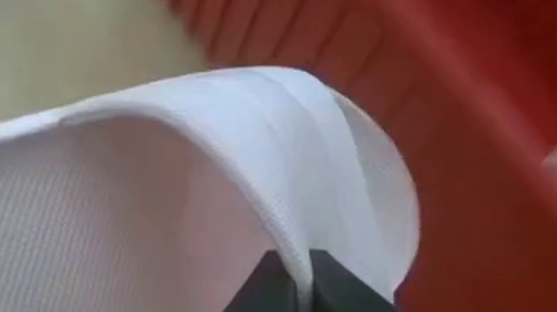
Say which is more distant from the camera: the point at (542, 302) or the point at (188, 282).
The point at (542, 302) is further.
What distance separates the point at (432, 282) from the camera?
I'd say 32.5cm.
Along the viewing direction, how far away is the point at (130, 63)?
Looks like 42.9cm.
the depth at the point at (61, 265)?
12.4cm.
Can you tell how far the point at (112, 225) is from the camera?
It's 12.9cm away.
